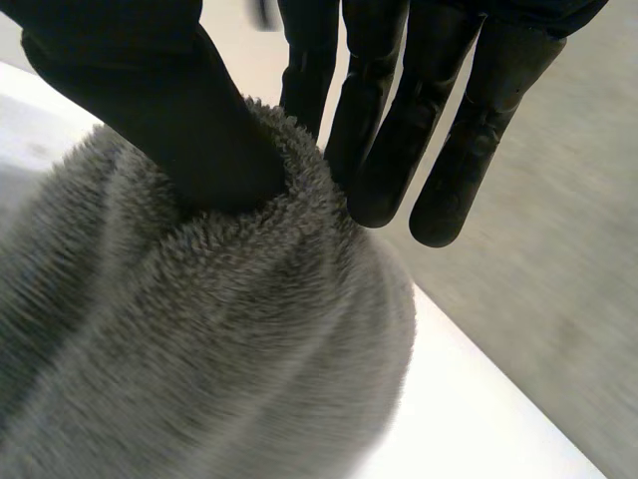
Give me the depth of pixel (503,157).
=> around 64.5 cm
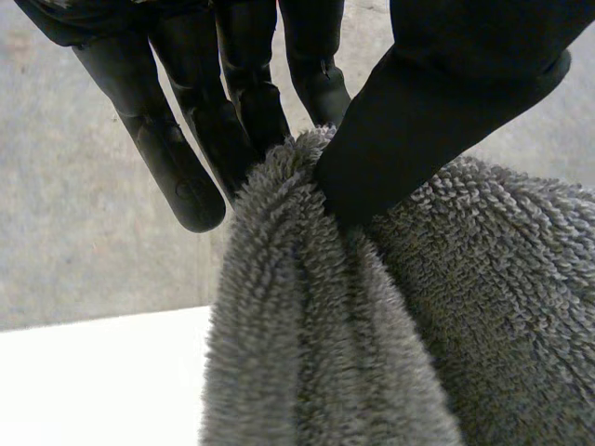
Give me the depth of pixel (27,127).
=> around 51.0 cm
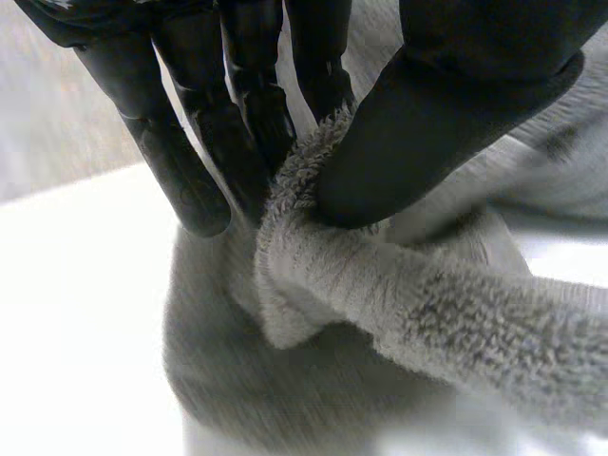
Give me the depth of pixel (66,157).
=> around 62.1 cm
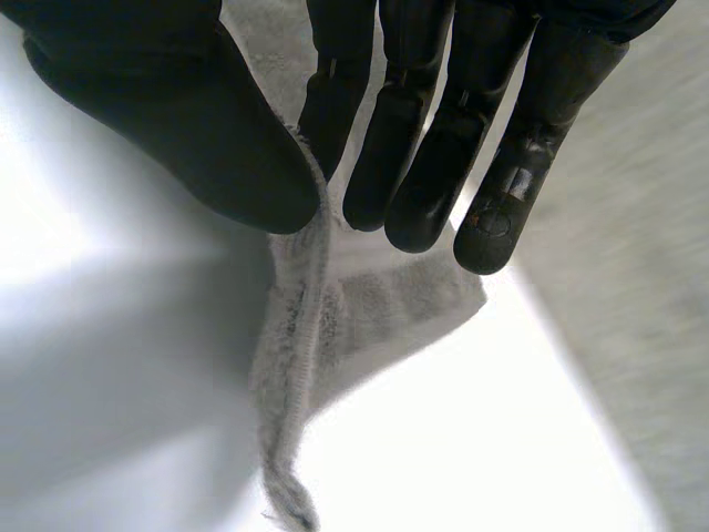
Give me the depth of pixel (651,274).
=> around 52.7 cm
